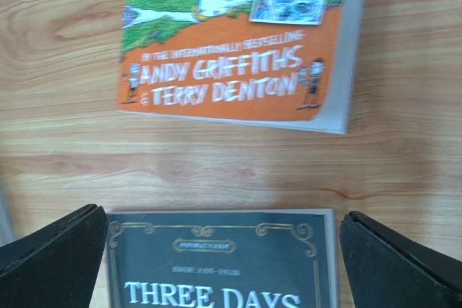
Determine where the orange book lies with respect to the gripper's fingertips, reporting x, y, z in m with camera axes x forward, y right, z down.
0.049, 0.011, -0.095
